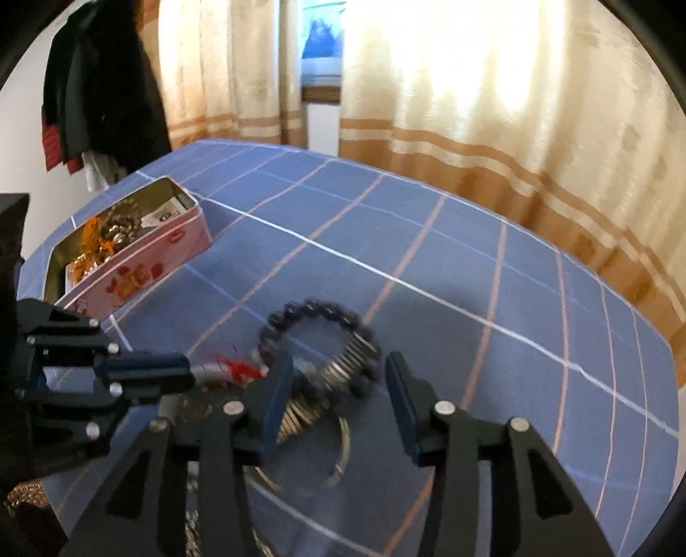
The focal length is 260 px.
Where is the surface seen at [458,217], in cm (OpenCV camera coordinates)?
(15.2, -9.3, 28.9)

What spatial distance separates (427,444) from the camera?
2.59 inches

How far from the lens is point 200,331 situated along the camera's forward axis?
17.9 cm

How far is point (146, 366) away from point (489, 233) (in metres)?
0.347

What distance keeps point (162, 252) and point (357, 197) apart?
227mm

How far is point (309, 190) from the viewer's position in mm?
318

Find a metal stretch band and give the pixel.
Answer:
(330, 386)

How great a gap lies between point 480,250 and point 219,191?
1.112ft

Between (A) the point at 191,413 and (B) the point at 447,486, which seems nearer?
(B) the point at 447,486

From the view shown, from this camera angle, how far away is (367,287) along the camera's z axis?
0.698ft

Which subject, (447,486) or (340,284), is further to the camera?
(340,284)

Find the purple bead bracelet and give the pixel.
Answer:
[317, 339]

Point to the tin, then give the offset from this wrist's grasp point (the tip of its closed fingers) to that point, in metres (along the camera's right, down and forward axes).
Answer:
(142, 253), offset (-0.173, -0.071, 0.058)

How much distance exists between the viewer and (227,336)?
17.7 centimetres

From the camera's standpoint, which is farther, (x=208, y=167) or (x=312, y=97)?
(x=312, y=97)

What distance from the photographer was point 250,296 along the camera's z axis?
20.3 centimetres

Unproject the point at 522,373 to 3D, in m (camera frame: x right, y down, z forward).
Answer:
(0.145, 0.063, 0.157)

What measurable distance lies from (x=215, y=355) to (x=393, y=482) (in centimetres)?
14.1

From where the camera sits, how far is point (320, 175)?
345mm

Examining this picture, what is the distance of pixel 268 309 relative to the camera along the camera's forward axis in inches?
7.66
